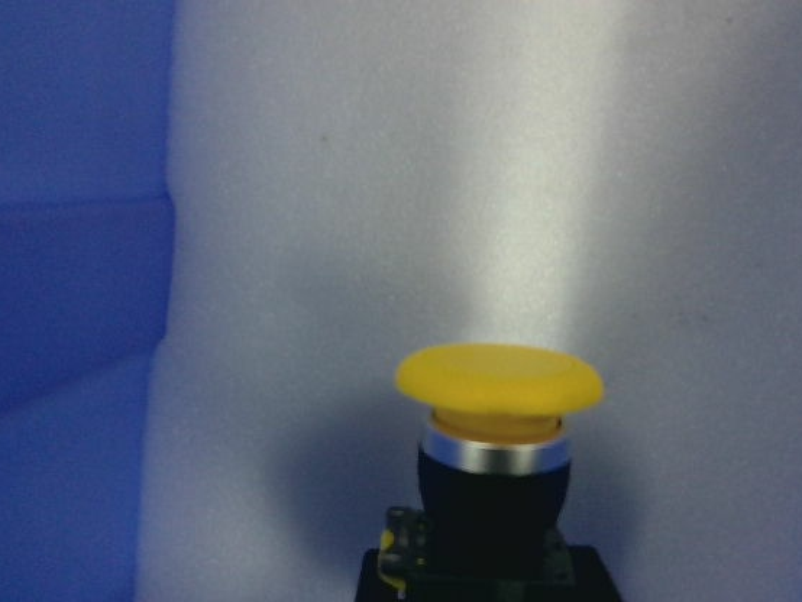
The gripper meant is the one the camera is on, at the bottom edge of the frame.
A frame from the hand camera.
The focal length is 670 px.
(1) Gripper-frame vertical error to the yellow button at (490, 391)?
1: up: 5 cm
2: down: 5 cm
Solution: 1
